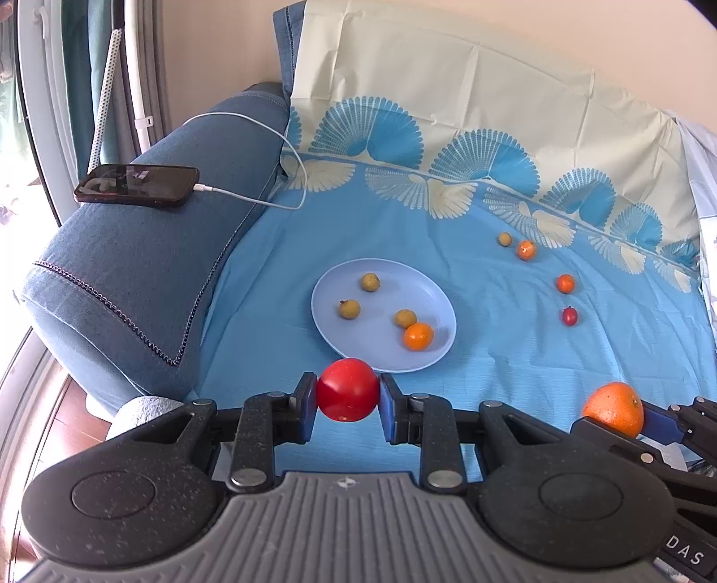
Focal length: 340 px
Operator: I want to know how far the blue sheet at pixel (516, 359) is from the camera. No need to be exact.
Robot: 428 mm.
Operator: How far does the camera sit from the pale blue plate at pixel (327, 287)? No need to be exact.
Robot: 457 mm.
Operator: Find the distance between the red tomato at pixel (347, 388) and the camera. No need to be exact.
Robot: 135 mm.
